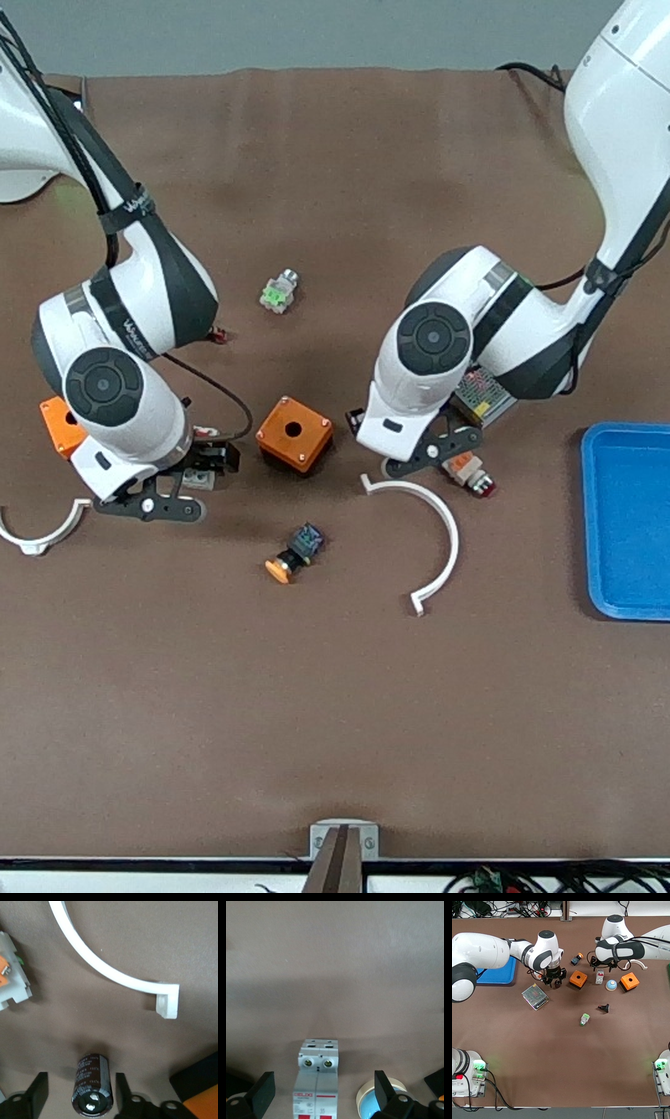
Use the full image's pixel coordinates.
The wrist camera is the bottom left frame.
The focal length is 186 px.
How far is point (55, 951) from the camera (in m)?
0.138
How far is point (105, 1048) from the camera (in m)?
0.165
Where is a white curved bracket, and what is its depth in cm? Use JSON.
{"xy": [107, 970], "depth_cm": 12.0}
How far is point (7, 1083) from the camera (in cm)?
17.8
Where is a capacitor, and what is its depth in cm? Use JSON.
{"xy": [91, 1085], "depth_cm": 12.9}
